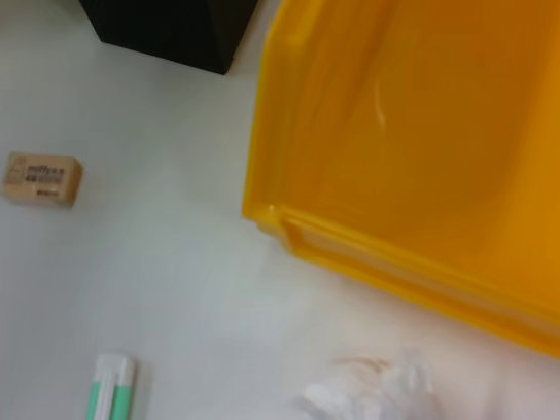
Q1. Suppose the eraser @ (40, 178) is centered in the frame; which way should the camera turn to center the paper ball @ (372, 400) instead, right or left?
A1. right

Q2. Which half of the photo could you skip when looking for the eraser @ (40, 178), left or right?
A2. right

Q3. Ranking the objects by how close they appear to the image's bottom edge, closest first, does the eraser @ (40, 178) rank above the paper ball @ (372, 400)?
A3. no

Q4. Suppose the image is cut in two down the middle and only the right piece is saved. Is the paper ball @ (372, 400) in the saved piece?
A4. yes

